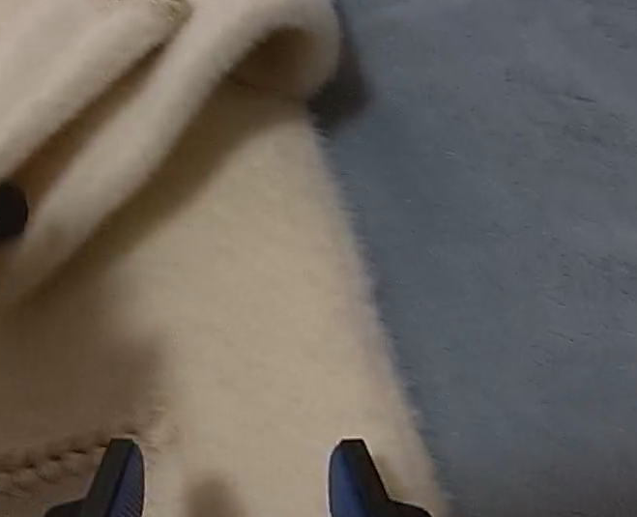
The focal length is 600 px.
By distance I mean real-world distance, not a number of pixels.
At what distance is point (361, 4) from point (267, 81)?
0.067 meters

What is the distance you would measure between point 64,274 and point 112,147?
0.160 feet

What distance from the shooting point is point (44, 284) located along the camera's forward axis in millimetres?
197

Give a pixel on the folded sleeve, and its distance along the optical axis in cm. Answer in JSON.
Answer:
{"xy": [156, 91], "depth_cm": 19.6}

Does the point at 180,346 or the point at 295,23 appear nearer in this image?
the point at 180,346

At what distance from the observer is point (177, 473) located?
14.9 centimetres

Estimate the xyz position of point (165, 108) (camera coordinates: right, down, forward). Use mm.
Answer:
(-52, -52, 196)

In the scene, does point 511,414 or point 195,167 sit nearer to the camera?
point 511,414

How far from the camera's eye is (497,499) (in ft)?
0.436

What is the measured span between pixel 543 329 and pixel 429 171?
65 mm

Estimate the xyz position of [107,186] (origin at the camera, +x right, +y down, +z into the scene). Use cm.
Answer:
(-7.1, -2.5, 19.2)

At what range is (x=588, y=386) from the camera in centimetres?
14.3

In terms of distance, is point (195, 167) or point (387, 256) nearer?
point (387, 256)

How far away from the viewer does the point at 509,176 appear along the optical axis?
7.21 inches

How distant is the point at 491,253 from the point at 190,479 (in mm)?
107

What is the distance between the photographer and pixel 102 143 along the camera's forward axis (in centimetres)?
19.4

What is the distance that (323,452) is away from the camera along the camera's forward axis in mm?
144

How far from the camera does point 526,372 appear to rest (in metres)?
0.149
